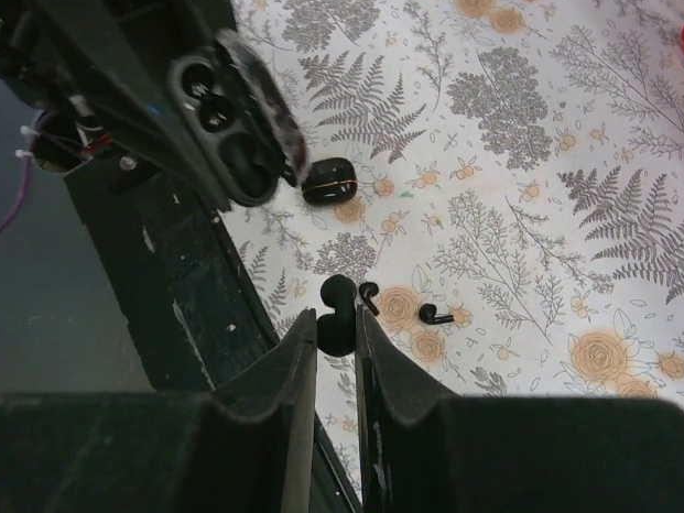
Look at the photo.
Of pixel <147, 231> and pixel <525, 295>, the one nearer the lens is pixel <525, 295>.
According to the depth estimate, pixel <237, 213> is 434 millimeters from the camera.
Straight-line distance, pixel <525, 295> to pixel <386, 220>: 141 millimeters.
